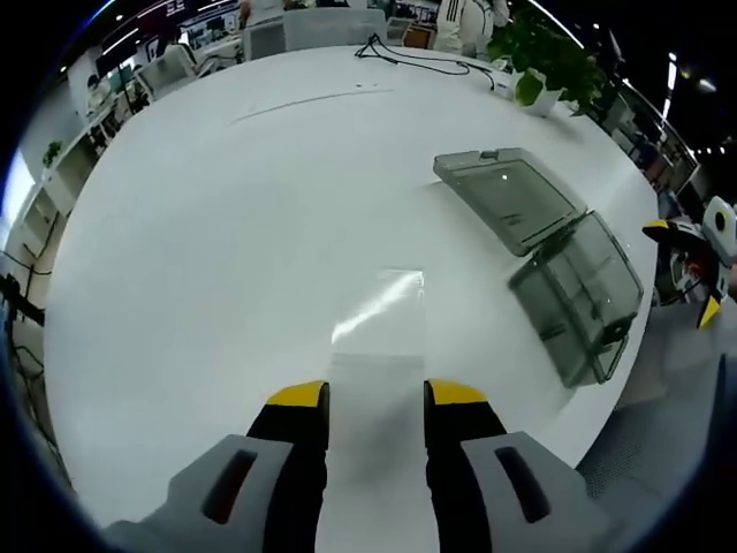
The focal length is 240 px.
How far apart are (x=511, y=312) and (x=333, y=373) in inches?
5.42

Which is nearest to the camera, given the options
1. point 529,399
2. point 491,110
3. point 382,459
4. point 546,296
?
point 382,459

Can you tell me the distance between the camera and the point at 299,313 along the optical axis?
151 mm

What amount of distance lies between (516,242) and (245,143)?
30.8 centimetres

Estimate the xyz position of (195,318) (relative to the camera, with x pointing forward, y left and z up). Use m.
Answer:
(0.139, 0.130, -0.031)

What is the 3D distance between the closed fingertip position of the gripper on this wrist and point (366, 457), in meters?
0.049

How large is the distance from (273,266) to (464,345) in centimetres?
14.5

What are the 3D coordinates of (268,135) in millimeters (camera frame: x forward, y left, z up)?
(247, 132, 175)

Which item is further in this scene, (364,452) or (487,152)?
(487,152)

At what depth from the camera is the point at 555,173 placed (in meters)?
0.287

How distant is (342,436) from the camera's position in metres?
0.119

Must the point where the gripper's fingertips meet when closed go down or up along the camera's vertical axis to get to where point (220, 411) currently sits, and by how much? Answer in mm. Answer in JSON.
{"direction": "down", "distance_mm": 28}

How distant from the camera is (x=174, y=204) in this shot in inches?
7.33

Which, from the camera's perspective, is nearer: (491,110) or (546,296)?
(546,296)

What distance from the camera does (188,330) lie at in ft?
0.441

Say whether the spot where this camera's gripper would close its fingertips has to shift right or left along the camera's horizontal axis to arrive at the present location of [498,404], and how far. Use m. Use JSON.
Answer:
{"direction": "right", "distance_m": 0.080}

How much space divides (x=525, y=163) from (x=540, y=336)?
0.210 m

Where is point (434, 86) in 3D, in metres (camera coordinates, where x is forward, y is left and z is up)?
(0.391, -0.128, 0.401)

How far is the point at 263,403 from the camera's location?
0.122 metres

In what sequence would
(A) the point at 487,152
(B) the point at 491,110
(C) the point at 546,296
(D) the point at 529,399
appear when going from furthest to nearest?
(B) the point at 491,110 > (A) the point at 487,152 > (C) the point at 546,296 > (D) the point at 529,399

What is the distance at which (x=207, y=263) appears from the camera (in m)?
0.160

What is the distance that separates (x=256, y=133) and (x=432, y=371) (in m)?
0.329

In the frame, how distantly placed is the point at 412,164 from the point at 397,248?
0.366 ft

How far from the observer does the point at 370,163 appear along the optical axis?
0.228m

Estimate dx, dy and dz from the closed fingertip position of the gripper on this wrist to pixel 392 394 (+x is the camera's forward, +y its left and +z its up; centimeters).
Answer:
(1.8, -0.7, -1.3)

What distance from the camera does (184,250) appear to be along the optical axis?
16.3cm
